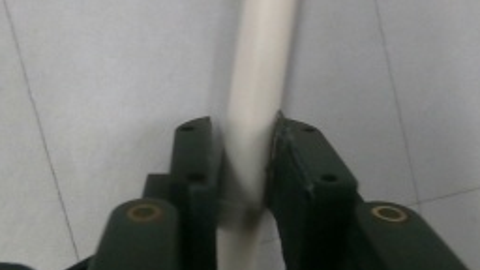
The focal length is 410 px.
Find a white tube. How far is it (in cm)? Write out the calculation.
Position in the image: (246, 130)
Opposite edges: (223, 135), (268, 141)
Span in the image = √((268 − 223)² + (141 − 135)²) = 45 px
Actual span ≈ 1.0 cm
Distance = focal length × actual span / span in the image = 410 × 1.0 / 45 = 9.1 cm
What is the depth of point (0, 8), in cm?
10.3
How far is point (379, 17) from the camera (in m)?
0.102
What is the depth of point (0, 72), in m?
0.104
